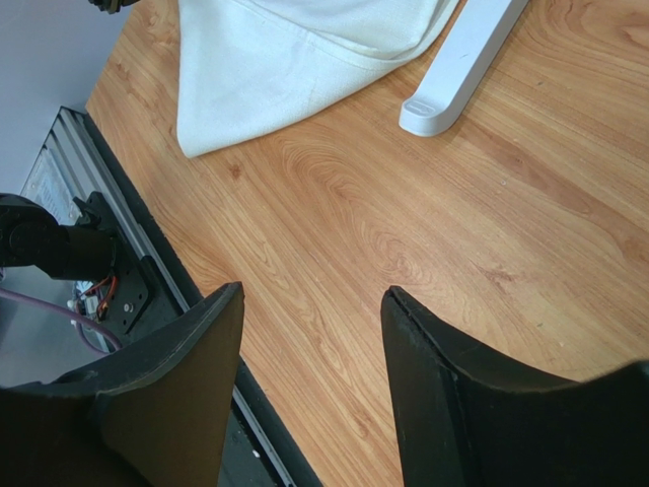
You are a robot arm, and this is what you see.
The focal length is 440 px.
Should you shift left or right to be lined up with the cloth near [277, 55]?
Left.
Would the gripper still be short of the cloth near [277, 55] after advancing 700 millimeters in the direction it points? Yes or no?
No.
